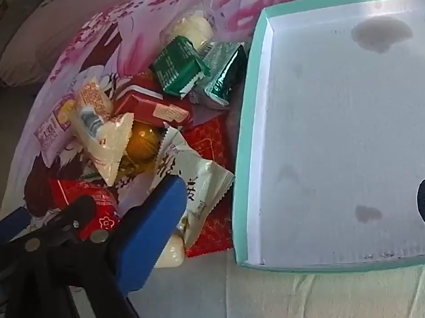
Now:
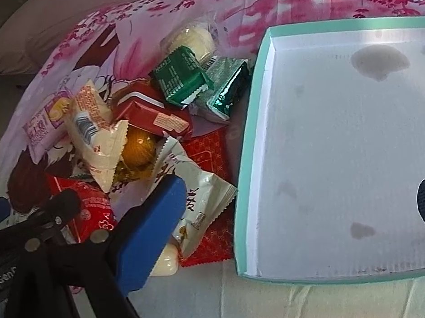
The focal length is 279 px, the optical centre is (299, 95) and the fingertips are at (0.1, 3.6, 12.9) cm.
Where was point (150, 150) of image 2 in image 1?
[153, 143]
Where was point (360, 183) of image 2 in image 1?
[364, 162]
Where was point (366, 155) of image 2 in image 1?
[369, 133]
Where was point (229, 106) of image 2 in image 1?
[227, 91]
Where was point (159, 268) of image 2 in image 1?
[165, 260]
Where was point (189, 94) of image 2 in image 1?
[186, 83]
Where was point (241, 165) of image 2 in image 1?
[238, 151]
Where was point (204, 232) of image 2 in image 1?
[205, 221]
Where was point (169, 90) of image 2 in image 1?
[165, 80]
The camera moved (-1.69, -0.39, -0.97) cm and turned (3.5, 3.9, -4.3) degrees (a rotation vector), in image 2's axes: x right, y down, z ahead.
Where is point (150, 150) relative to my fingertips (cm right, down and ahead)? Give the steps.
Match in image 1: (153, 143)
Lens distortion: large, but it has little effect on this depth
Corrected for the turn = (153, 143) rotated by (-3.5, -3.9, 4.3) degrees = (122, 151)
Parallax in x = 122 - 150 = -28 px
Pixels from centre = 122 - 299 = -177 px
Depth = (focal length * move right - pixels from centre * move ahead) / parallax = (279 * (-1.69) - (-177) * (-0.97)) / (-28) = (-471.51 - 171.69) / (-28) = -643.2 / (-28) = 23.0 cm
Right of the camera ~ -13.9 cm
Down from the camera ~ 5.1 cm
Offset = (right, down, depth) - fingertips = (-13.9, 5.1, 23.0) - (0.1, 3.6, 12.9) = (-14.0, 1.5, 10.1) cm
If I closed now, would that point be between the fingertips? no
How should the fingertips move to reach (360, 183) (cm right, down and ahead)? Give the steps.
Match in image 1: (364, 162)
Lens distortion: small
Corrected for the turn = (364, 162) rotated by (-3.5, -3.9, 4.3) degrees = (339, 183)
Parallax in x = 339 - 360 = -21 px
Pixels from centre = 339 - 299 = 40 px
Depth = (focal length * move right - pixels from centre * move ahead) / parallax = (279 * (-1.69) - 40 * (-0.97)) / (-21) = (-471.51 - (-38.8)) / (-21) = -432.71 / (-21) = 20.6 cm
Right of the camera ~ 4.7 cm
Down from the camera ~ 6.8 cm
Offset = (right, down, depth) - fingertips = (4.7, 6.8, 20.6) - (0.1, 3.6, 12.9) = (4.6, 3.2, 7.7) cm
If I closed now, would that point be between the fingertips? no
